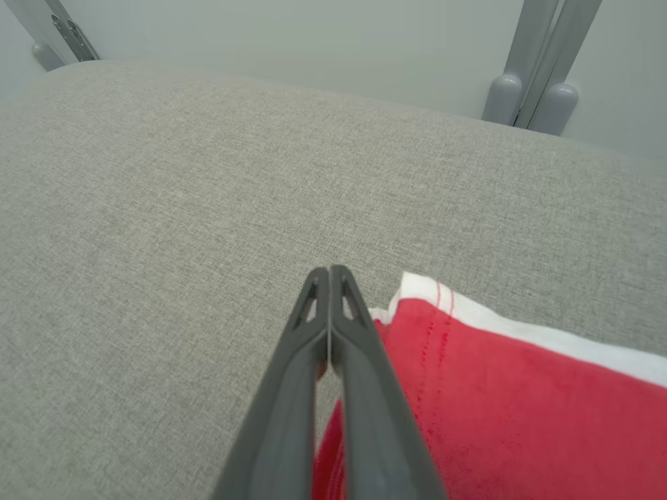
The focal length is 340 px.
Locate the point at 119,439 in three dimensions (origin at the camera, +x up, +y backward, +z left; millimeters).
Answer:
(-82, -141, 93)

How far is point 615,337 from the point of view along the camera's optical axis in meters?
0.15

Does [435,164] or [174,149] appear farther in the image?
[174,149]

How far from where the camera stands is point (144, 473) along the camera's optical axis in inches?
5.25

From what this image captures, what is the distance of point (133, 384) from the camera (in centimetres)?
15.2

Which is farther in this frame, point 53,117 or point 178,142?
point 53,117

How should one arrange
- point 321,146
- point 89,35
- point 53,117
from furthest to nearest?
point 89,35, point 53,117, point 321,146

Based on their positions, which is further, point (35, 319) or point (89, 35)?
point (89, 35)

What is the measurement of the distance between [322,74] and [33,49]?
66.0 centimetres

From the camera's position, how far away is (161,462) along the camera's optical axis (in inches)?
5.31

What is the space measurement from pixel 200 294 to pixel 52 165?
191mm

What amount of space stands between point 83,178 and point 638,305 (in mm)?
335

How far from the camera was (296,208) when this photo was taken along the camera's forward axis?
7.88 inches

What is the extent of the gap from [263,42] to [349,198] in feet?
1.72

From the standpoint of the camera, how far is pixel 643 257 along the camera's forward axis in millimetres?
168

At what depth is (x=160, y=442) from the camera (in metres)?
0.14

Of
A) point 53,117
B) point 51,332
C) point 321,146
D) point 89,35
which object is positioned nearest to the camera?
point 51,332

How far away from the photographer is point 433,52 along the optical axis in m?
0.48

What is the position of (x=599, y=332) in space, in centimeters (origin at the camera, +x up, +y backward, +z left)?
(-3.5, -14.8, -11.2)

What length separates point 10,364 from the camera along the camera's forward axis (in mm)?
164

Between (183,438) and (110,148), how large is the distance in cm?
22.3

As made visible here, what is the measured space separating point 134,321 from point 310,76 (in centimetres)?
55.0

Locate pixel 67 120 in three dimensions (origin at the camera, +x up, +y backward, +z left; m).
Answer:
(0.116, -0.288, 0.238)
